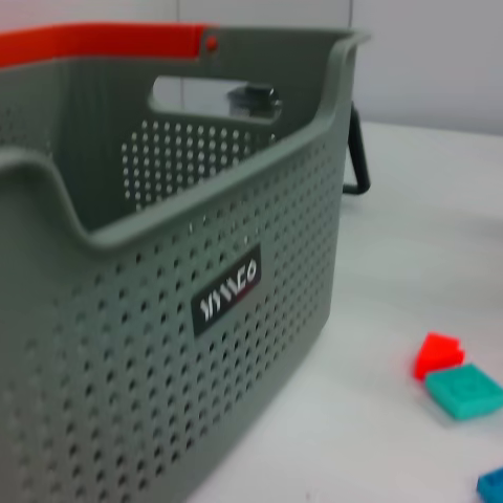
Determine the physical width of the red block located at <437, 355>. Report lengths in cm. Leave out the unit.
2.4
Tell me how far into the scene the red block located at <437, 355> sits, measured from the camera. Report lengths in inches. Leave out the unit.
15.2
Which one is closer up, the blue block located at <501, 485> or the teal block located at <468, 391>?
blue block
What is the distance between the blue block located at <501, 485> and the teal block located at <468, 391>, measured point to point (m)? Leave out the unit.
0.071
